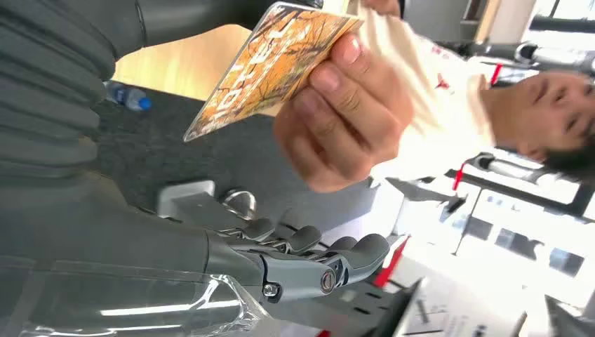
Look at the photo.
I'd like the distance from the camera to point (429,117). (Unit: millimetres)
641 mm
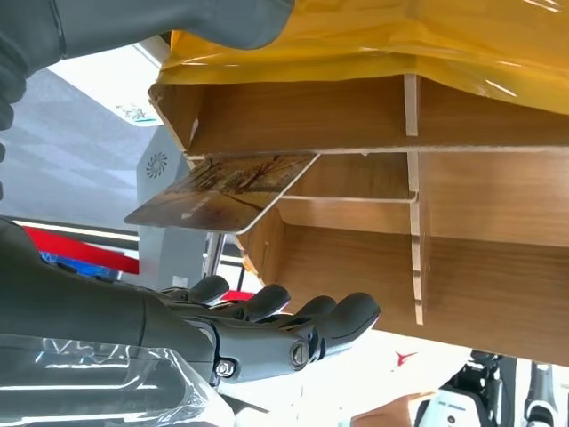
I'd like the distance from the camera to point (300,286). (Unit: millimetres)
257 mm
